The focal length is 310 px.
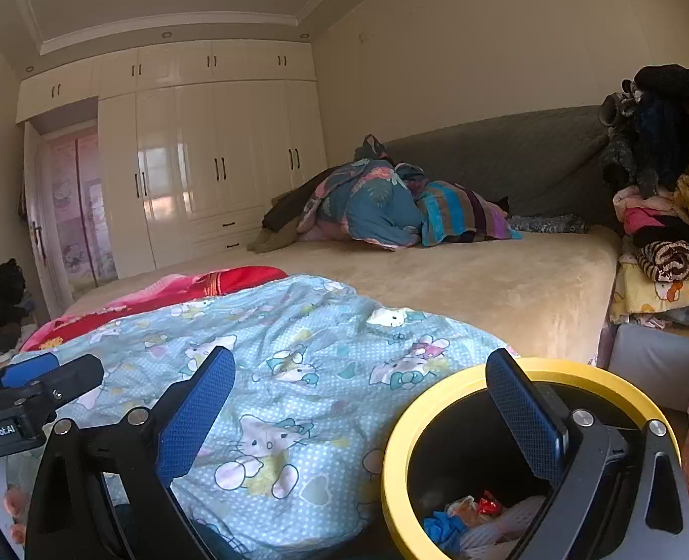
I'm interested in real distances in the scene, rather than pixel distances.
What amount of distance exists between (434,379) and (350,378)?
10.9 cm

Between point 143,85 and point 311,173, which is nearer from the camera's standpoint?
point 143,85

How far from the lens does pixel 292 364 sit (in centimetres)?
44.4

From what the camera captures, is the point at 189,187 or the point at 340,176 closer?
the point at 340,176

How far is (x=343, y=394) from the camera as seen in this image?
36.2 centimetres

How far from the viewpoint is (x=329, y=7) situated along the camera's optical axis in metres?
2.164

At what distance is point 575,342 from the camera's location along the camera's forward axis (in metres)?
0.517

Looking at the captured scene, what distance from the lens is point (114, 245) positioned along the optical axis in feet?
7.367

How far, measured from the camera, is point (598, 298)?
23.83 inches

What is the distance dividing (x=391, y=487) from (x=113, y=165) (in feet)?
10.128

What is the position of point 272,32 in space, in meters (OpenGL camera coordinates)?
(-0.819, 2.609, -2.464)

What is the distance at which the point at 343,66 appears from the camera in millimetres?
2613

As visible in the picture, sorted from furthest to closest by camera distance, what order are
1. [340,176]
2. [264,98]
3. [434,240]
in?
[264,98] > [340,176] > [434,240]

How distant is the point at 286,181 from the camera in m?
3.092

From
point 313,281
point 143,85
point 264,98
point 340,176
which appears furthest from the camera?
point 264,98

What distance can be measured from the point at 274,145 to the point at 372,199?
2.230 m

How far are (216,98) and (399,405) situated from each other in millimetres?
3204

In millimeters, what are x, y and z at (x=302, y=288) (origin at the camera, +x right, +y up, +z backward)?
(-101, -20, -750)

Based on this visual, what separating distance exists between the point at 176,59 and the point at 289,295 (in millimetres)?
3035

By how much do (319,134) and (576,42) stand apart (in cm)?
275.8

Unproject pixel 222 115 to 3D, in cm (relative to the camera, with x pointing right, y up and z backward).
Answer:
(-122.6, 159.6, -258.3)

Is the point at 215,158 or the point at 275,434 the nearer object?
the point at 275,434

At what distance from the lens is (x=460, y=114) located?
178.8cm
